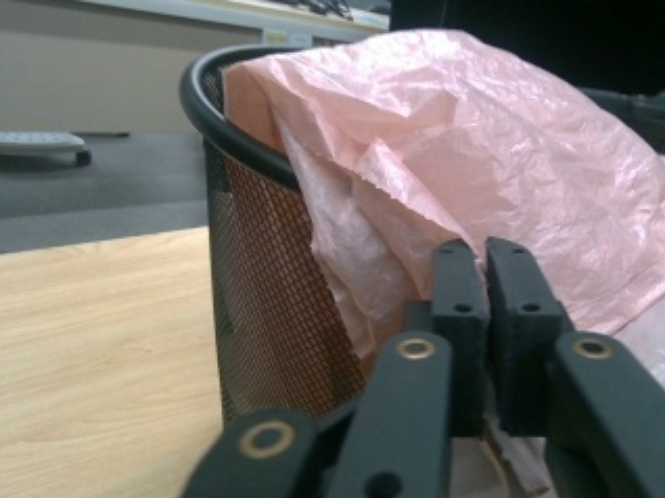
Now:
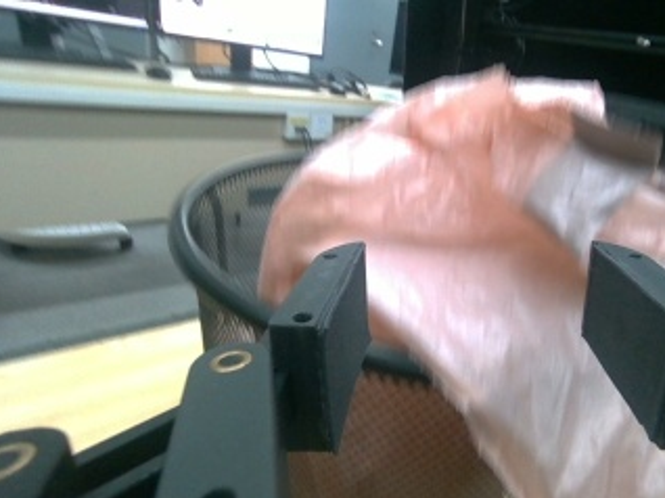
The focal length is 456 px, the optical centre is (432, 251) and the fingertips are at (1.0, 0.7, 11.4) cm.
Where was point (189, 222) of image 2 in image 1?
[200, 85]
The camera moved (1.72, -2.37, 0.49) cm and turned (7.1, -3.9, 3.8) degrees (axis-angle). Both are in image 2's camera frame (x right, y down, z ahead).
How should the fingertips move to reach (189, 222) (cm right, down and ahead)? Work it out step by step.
In image 1: (200, 85)
Lens distortion: small
With the camera's turn undone = (200, 85) rotated by (-7.1, 3.9, -3.8) degrees = (237, 164)
Disparity in y = 164 - 222 = -58 px
Pixels from centre = 164 - 251 = -87 px
Depth = (focal length · move down - pixels from centre · move ahead) / disparity = (456 · (-2.37) - (-87) · 0.49) / (-58) = (-1080.72 - (-42.63)) / (-58) = -1038.09 / (-58) = 17.9 cm
Right of the camera = (x - centre x) · depth / focal length = (189 - 432) · 17.9 / 456 = -9.5 cm
Down from the camera = (y - centre y) · depth / focal length = (222 - 251) · 17.9 / 456 = -1.1 cm
Offset = (right, down, depth) - fingertips = (-9.5, -1.1, 17.9) - (1.0, 0.7, 11.4) = (-10.5, -1.8, 6.5) cm
Would the fingertips close on that exact spot? no
